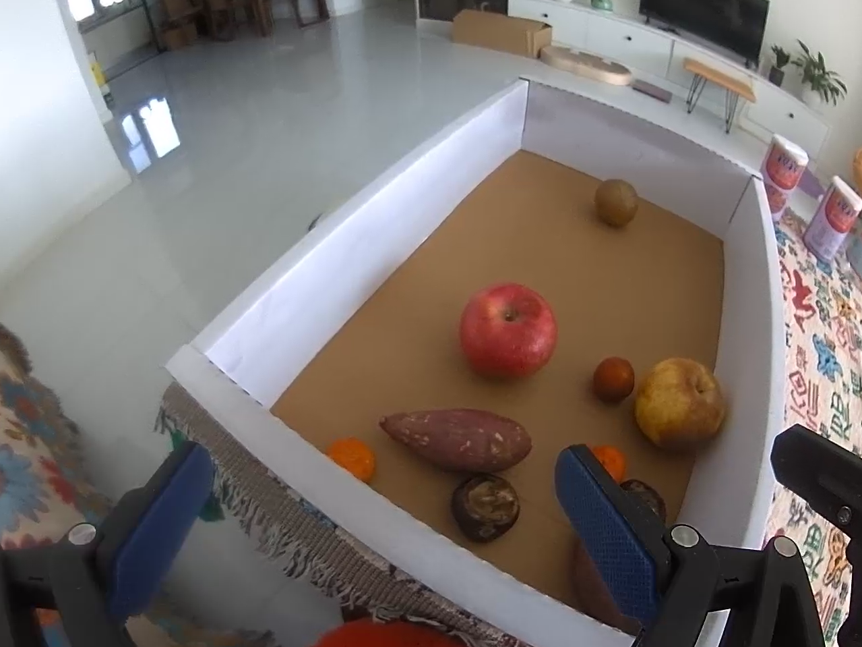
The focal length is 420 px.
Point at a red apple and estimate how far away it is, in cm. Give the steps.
Pixel: (508, 329)
Endpoints: (459, 332), (557, 332)
Span in pixels = 557 - 459 = 98 px
Physical span ≈ 6.1 cm
Depth = focal length · physical span / span in pixels = 420 · 6.1 / 98 = 26.1 cm
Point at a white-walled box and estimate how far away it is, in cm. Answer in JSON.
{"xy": [360, 231], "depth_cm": 27.2}
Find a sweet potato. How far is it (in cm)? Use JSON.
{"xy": [457, 440], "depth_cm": 21.6}
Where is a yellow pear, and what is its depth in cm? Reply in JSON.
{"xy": [680, 407], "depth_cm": 19.7}
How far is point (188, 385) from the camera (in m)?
0.182
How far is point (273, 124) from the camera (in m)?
1.822
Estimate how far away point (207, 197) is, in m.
1.481
